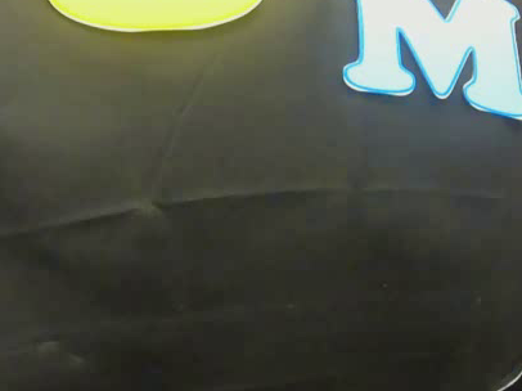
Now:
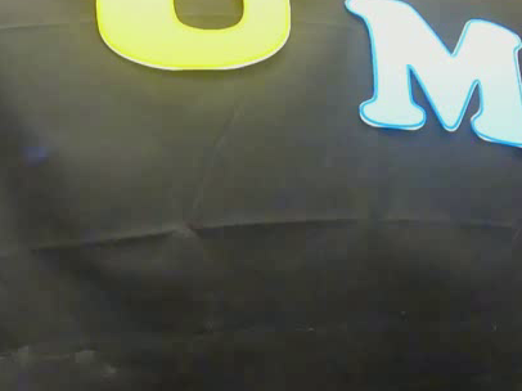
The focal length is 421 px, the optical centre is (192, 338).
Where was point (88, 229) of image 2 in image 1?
[39, 213]
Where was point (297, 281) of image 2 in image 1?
[273, 258]
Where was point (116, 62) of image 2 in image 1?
[66, 26]
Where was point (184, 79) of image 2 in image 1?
[145, 41]
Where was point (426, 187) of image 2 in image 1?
[412, 155]
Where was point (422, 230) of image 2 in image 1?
[406, 202]
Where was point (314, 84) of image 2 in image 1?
[292, 44]
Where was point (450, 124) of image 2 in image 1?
[441, 91]
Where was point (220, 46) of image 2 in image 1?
[187, 4]
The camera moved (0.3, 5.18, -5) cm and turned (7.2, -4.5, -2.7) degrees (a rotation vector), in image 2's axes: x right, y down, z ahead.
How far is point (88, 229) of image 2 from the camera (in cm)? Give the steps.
In image 1: (39, 213)
Lens distortion: too large to triangulate
Depth by eye ≈ 55.9 cm
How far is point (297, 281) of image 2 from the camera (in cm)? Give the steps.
In image 1: (273, 258)
Lens distortion: too large to triangulate
Depth by eye ≈ 64.6 cm
